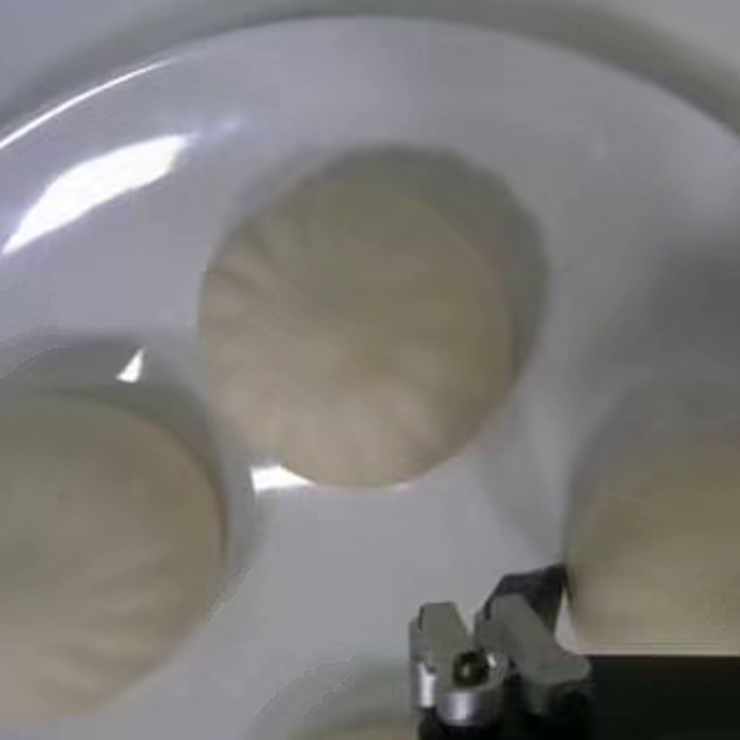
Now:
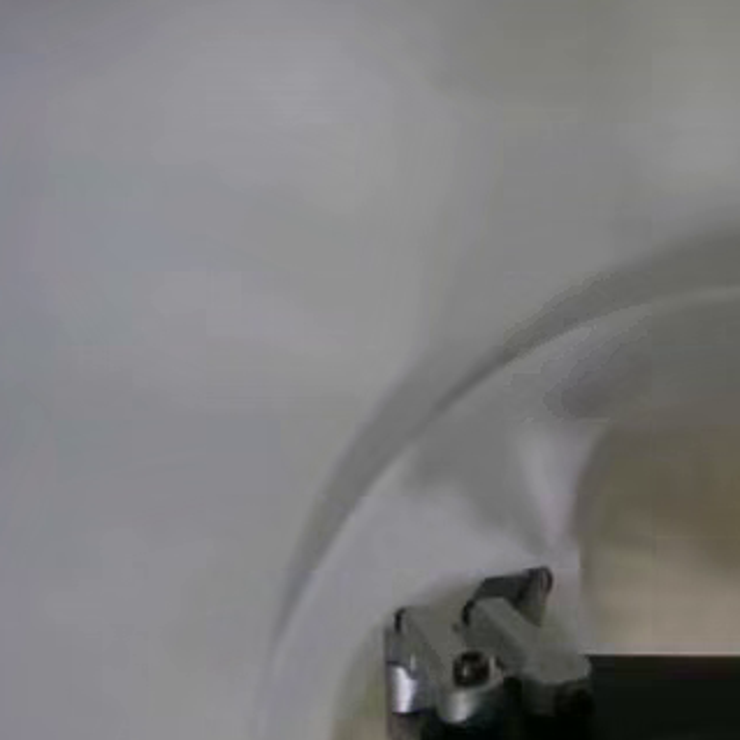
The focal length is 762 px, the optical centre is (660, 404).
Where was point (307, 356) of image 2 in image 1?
out of view
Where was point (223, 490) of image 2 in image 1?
out of view
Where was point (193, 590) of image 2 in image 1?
out of view
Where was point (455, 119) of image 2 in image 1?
out of view
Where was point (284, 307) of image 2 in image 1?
out of view
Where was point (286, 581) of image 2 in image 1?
out of view
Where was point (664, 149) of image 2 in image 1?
out of view
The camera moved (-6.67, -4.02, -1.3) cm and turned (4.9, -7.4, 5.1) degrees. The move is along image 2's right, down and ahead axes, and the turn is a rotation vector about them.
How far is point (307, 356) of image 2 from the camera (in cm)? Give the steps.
In image 1: out of view, so can't triangulate
Estimated depth ≈ 24.4 cm
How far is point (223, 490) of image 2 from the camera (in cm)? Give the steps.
In image 1: out of view, so can't triangulate
Estimated depth ≈ 24.2 cm
